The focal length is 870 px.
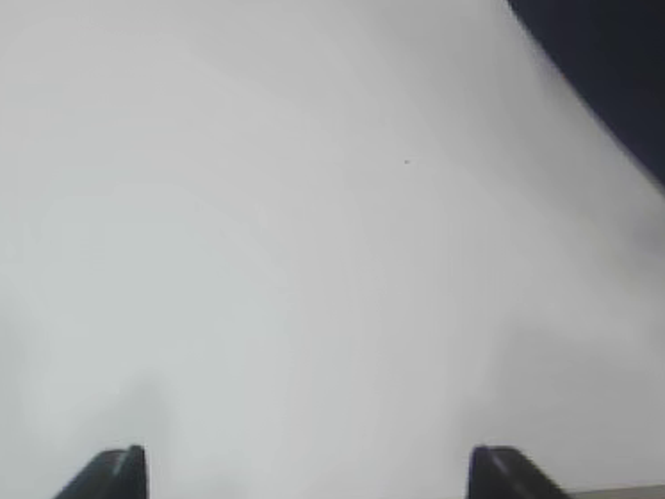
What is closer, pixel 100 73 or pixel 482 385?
pixel 482 385

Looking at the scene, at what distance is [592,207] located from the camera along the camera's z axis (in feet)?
1.415

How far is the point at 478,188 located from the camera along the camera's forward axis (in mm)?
442

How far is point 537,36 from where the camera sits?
465mm

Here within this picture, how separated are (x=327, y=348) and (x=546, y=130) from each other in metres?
0.170

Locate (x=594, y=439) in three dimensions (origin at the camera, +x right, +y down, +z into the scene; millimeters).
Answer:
(107, 78, 363)

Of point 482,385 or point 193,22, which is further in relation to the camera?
point 193,22

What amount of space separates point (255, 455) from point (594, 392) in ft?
0.475

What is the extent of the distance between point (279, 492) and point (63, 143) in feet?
0.765

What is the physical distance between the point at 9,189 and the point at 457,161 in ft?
0.764

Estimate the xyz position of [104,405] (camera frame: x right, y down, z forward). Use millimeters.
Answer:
(-100, 68, 378)

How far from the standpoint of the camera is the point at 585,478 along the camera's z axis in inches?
13.90

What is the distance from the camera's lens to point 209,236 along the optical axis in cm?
43.1

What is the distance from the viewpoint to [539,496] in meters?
0.100

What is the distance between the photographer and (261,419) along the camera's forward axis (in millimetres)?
372

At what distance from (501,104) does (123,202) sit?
20.6cm

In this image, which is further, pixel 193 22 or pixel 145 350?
pixel 193 22

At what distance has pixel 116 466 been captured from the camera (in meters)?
0.106

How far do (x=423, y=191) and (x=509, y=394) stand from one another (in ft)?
0.382

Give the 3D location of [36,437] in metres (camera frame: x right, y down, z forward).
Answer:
(-0.127, 0.081, 0.370)

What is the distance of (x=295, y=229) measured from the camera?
432 millimetres
